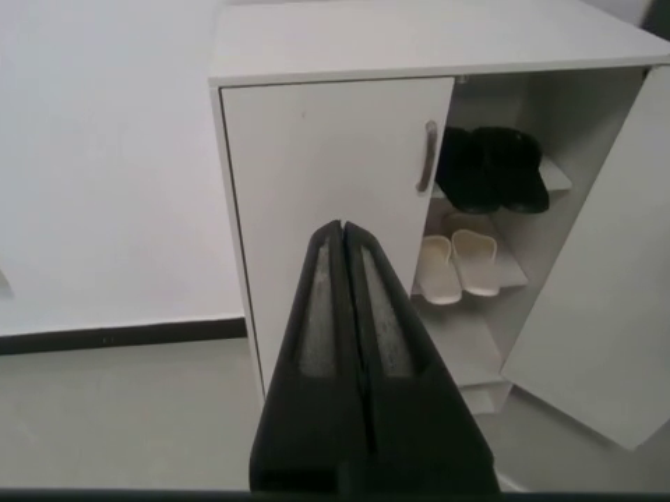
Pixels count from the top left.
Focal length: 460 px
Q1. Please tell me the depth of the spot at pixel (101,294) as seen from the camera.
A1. About 104.9 cm.

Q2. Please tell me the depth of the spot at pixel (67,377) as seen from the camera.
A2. About 110.5 cm.

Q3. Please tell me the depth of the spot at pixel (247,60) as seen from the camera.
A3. About 48.7 cm.

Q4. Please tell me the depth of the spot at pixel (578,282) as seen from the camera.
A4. About 76.7 cm.

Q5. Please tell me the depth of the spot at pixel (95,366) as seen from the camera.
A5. About 112.9 cm.

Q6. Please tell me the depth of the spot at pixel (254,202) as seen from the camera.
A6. About 56.9 cm.

